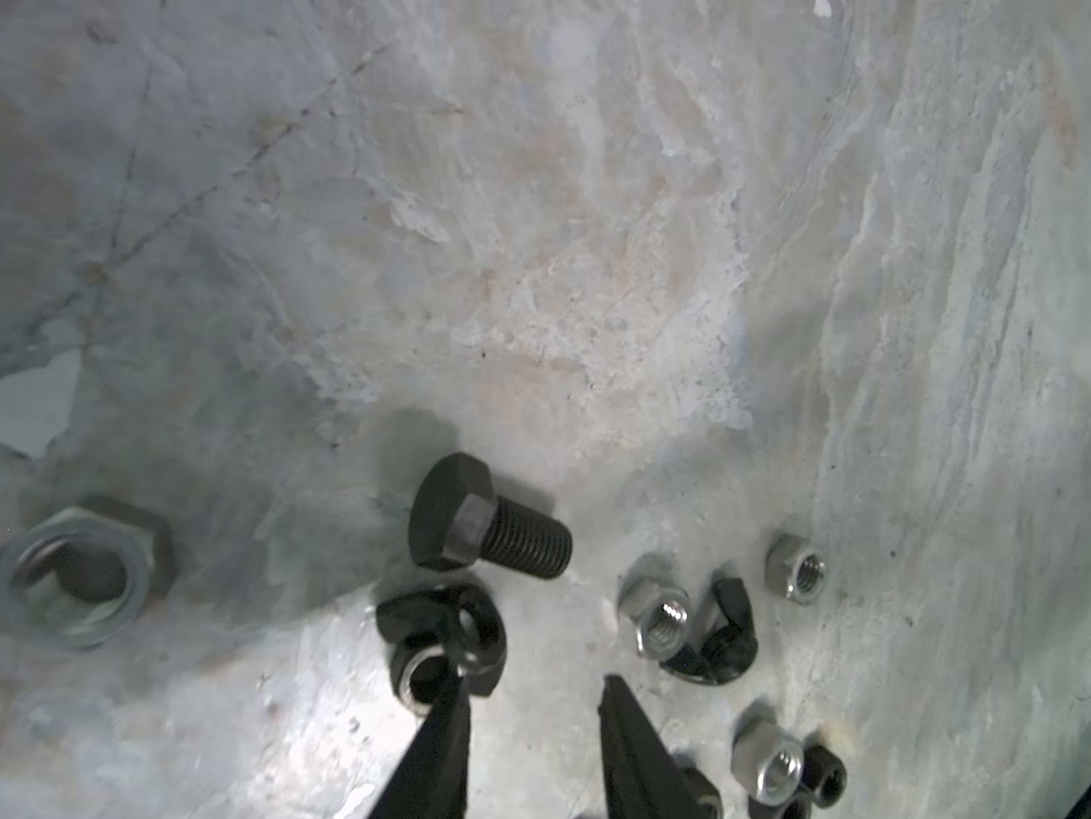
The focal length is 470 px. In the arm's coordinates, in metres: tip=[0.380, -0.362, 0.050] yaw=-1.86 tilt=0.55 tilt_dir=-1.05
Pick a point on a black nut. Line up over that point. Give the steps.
Black nut: pixel (448, 645)
Going straight down, the gripper lands at: (489, 633)
Error right in the image: about -0.010 m
Error up in the image: about 0.000 m
Image right, in the arm's axes = (cos(yaw), sin(yaw)) = (cos(-1.86), sin(-1.86)) = (-0.285, -0.958)
Image up, in the arm's axes = (-sin(yaw), cos(yaw)) = (0.958, -0.285)
Move = error right * image right + error up * image up = -0.010 * (-0.285, -0.958) + 0.000 * (0.958, -0.285) = (0.003, 0.010) m
New position = tip + move = (0.380, -0.362) + (0.003, 0.010) = (0.383, -0.352) m
Distance to move = sqrt(0.003^2 + 0.010^2) = 0.010 m
Lined up to begin with (within 0.02 m)? 0.010 < 0.02, so yes
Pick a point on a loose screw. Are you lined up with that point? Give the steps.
Loose screw: pixel (491, 535)
Going straight down, the gripper lands at: (489, 633)
Error right in the image: about -0.001 m
Error up in the image: about 0.026 m
Image right, in the arm's axes = (cos(yaw), sin(yaw)) = (cos(-1.86), sin(-1.86)) = (-0.285, -0.958)
Image up, in the arm's axes = (-sin(yaw), cos(yaw)) = (0.958, -0.285)
Move = error right * image right + error up * image up = -0.001 * (-0.285, -0.958) + 0.026 * (0.958, -0.285) = (0.025, -0.006) m
New position = tip + move = (0.380, -0.362) + (0.025, -0.006) = (0.405, -0.368) m
Distance to move = sqrt(0.025^2 + (-0.006)^2) = 0.026 m
Lined up (within 0.02 m)? 0.026 >= 0.02, so no
